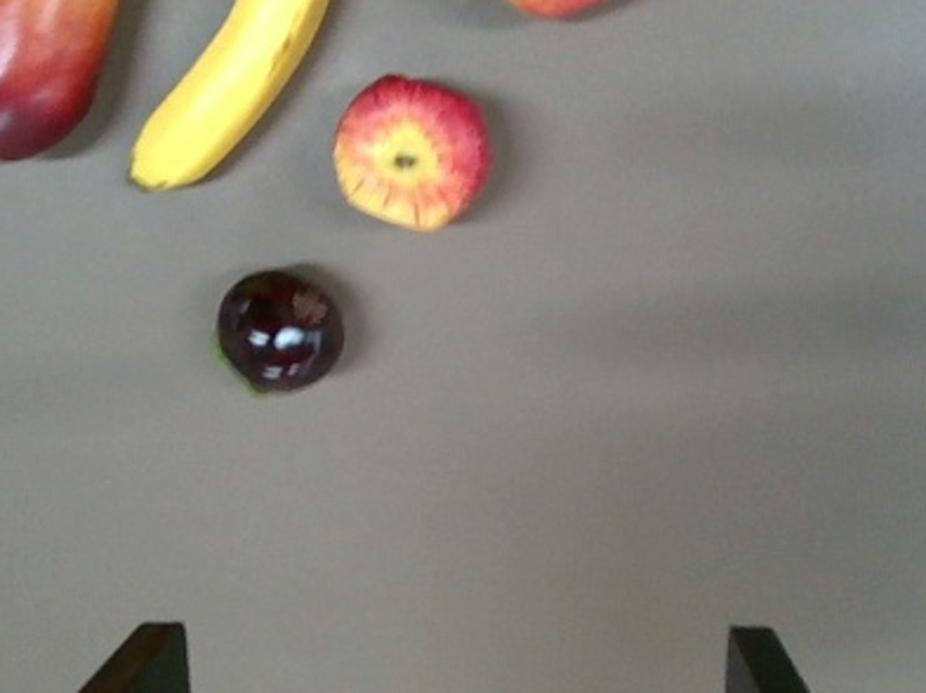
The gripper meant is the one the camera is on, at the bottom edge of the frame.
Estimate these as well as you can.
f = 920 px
- How much do I need to move up or down, in my own frame, to center the gripper on the banana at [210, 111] in cm? Round it. Just the number. Count up as positive.
= 14
- Advance the TCP 10 centimetres along its approach direction: would it remain short of the banana?
= yep
- I need to center on the banana. Shift left or right?
= left
